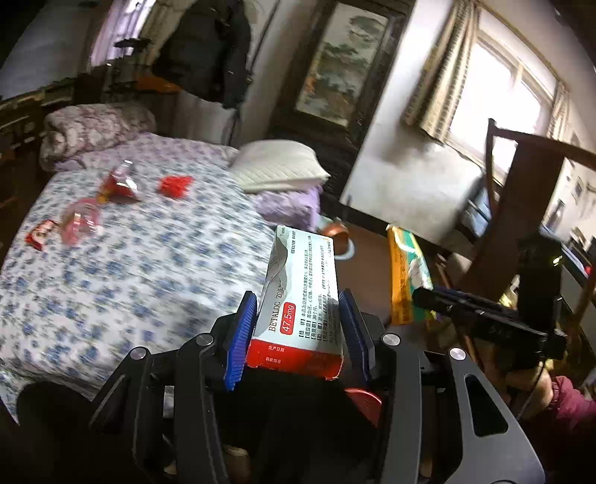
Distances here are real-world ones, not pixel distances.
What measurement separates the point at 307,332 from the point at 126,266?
0.834 feet

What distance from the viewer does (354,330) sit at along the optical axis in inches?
3.40

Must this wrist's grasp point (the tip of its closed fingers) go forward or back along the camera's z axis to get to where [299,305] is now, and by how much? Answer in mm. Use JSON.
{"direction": "back", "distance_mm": 20}

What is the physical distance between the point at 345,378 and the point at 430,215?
1454mm

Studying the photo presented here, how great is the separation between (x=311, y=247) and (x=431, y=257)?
1.985 meters

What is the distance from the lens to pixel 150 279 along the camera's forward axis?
229 mm

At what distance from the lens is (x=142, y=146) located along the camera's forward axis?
42.49 inches

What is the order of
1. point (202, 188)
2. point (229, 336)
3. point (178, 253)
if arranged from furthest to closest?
point (202, 188)
point (178, 253)
point (229, 336)

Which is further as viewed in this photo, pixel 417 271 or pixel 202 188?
pixel 202 188

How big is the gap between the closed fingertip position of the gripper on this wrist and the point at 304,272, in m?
0.015

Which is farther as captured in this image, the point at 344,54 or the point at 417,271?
the point at 344,54

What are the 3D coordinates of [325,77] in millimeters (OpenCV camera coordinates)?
(158, -968, 1130)

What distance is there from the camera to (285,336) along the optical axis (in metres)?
0.095

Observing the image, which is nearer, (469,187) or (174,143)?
(174,143)

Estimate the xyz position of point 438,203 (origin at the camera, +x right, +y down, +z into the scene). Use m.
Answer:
(1.111, -0.274, 1.570)

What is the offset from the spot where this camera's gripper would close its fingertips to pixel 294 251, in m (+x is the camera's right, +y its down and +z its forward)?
(-0.002, -0.027, 0.014)

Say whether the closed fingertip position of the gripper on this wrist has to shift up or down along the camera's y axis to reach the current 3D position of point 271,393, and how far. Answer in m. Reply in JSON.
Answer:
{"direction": "down", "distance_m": 0.126}

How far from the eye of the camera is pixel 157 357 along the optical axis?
66 mm

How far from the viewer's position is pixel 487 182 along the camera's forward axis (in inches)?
21.54

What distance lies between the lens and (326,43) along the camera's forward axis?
40.23 inches

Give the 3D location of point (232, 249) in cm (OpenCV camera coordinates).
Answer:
(-9.5, 1.6, 32.3)

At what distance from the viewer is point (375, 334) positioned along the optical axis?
8.1 cm

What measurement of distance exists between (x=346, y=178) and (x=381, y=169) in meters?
0.375

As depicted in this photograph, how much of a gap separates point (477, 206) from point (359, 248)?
0.986 metres

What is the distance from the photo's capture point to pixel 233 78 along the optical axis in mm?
1022

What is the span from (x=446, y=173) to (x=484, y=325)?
174.3 centimetres

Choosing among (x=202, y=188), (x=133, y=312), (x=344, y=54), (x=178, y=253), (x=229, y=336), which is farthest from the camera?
(x=344, y=54)
